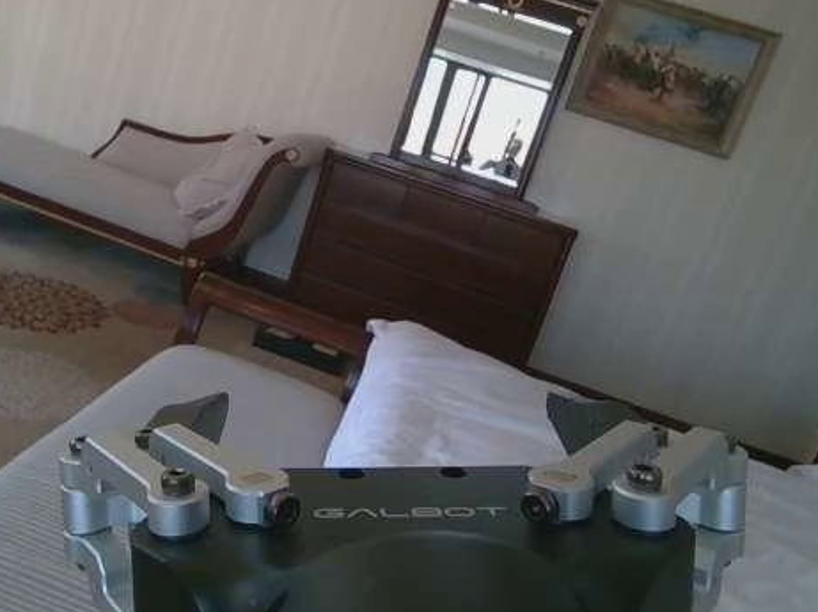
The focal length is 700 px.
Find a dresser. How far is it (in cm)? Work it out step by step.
Location: (426, 247)
Edge pixels: (307, 217), (550, 301)
Span in pixels = √((550 - 307)² + (301 - 217)²) = 257 px
Actual span ≈ 114.9 cm
Distance = focal length · actual span / span in pixels = 700 · 114.9 / 257 = 313.0 cm
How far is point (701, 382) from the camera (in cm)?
348.3
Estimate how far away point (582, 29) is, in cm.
330.3
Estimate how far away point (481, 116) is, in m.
3.443
